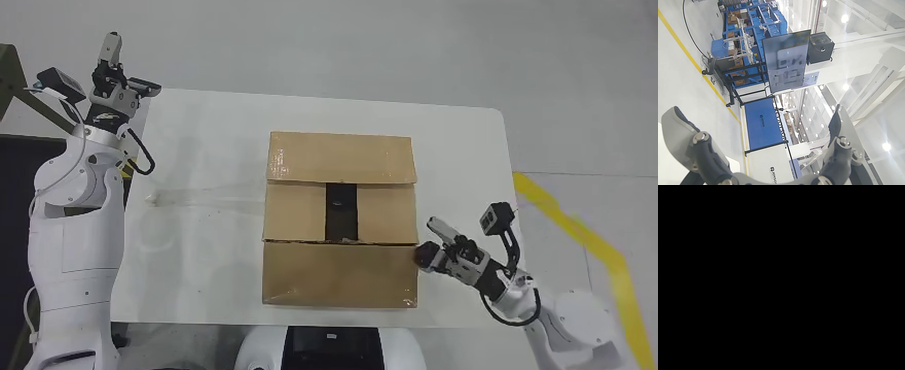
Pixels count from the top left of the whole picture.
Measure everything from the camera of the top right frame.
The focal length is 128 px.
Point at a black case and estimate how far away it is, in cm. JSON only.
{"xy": [821, 47], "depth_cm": 318.0}
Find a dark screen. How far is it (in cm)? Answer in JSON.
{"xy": [785, 62], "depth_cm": 252.7}
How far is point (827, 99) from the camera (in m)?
6.284
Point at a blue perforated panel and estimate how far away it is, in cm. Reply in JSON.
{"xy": [761, 123], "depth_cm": 368.9}
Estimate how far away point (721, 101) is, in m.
2.539
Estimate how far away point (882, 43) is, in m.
3.593
